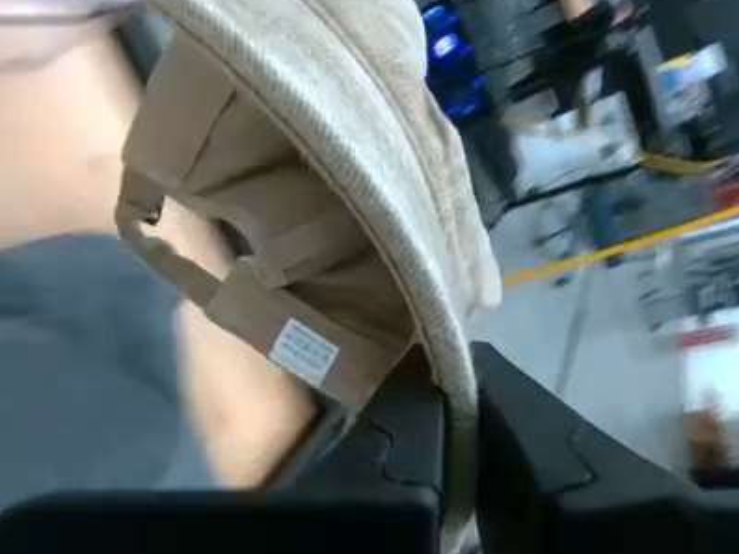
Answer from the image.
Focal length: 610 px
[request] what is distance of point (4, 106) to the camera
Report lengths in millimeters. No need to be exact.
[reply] 319 mm.
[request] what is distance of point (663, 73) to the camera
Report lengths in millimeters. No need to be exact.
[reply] 2314 mm.
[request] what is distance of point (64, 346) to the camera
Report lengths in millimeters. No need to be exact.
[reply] 270 mm.
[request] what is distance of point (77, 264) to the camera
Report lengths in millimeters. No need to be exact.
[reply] 302 mm.
